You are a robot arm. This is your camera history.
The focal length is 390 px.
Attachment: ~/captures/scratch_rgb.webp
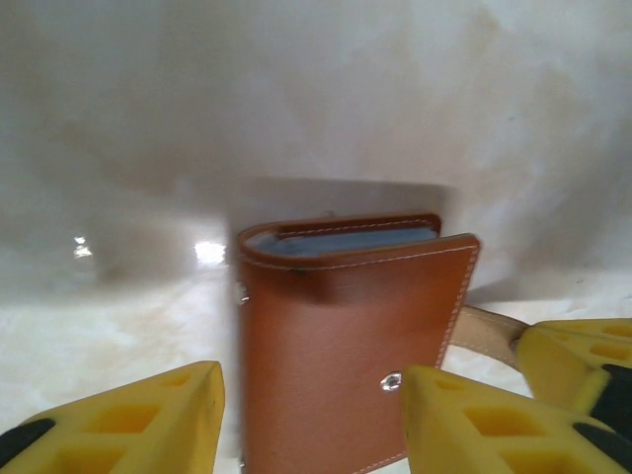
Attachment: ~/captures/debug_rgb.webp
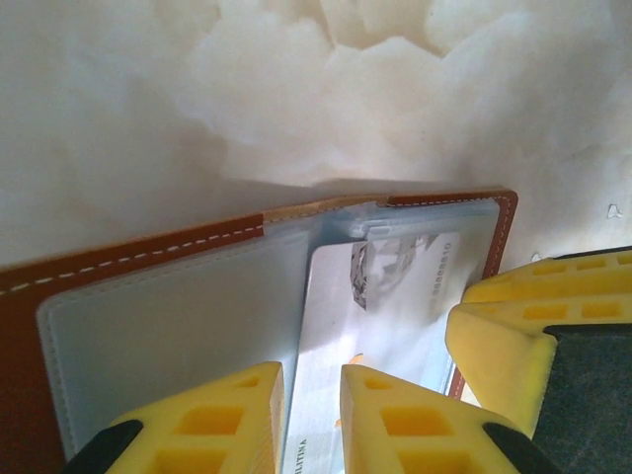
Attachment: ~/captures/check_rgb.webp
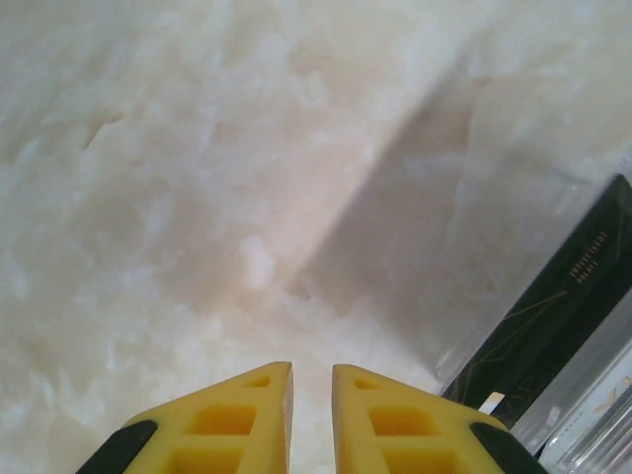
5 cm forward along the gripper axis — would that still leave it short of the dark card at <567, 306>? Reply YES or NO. NO.
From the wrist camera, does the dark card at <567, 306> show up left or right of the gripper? Right.
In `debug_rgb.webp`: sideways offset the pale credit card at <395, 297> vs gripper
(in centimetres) Right: 2.5 cm.
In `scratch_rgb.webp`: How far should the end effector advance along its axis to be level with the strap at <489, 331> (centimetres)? 5.8 cm.
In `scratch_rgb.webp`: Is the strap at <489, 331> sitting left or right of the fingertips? Right.
